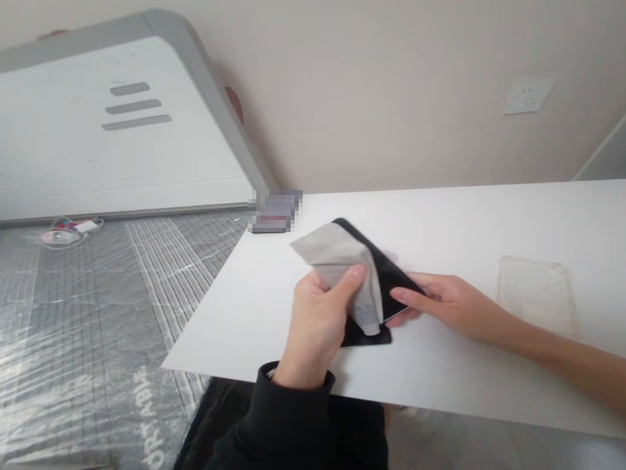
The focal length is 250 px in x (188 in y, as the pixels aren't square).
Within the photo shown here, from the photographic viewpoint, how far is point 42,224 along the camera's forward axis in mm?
1131

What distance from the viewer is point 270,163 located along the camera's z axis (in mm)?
809

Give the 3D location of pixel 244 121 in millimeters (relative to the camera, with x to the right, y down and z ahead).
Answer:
(-199, -438, 755)

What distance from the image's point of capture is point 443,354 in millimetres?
259

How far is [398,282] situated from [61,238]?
4.102 ft

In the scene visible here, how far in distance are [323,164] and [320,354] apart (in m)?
0.711

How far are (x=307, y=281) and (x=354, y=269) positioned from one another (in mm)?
51

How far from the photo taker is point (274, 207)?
54.6 centimetres

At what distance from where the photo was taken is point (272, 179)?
0.856 metres

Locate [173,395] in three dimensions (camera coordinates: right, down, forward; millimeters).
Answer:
(-242, 371, 448)

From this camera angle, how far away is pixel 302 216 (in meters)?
0.557

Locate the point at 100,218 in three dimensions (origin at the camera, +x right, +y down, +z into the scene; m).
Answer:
(-0.860, -0.090, 1.073)

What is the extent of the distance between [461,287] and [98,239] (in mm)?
1176

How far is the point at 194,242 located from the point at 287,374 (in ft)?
2.306

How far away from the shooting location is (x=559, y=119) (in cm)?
66.5

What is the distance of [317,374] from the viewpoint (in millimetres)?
224

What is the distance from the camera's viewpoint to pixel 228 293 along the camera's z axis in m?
0.394

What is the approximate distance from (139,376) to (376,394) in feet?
1.595
